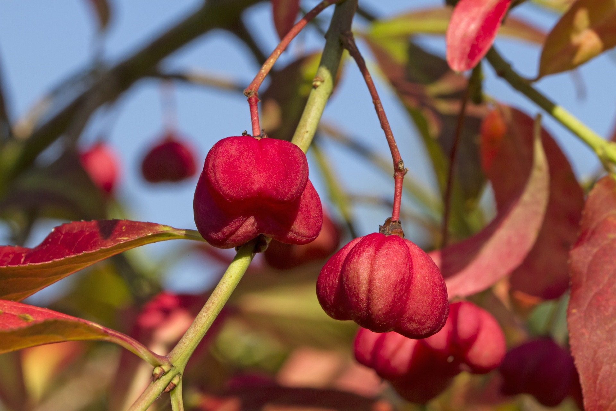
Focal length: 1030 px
(1) Can you tell how far the red leaf at (560, 201) is from the camera? Answer in a sentence.
Solution: Along the camera's viewing axis, the red leaf at (560, 201) is 0.115 meters out.
(2) Which is closest to the camera between point (11, 275) and point (546, 240)? Answer in a sentence.
Solution: Of point (11, 275) and point (546, 240), the lower depth value goes to point (11, 275).
(3) Is it point (492, 265) or point (528, 33) that's closer to the camera? Answer in a sentence.
Solution: Of point (528, 33) and point (492, 265), the one nearer the lens is point (492, 265).
(4) is the thin twig at (382, 120) closer than 0.2 meters to the camera
Yes or no?
Solution: Yes.
(5) Less than 0.17 meters from the camera: is that where the blurred red fruit at (433, 353) is? Yes or no?
Solution: Yes.
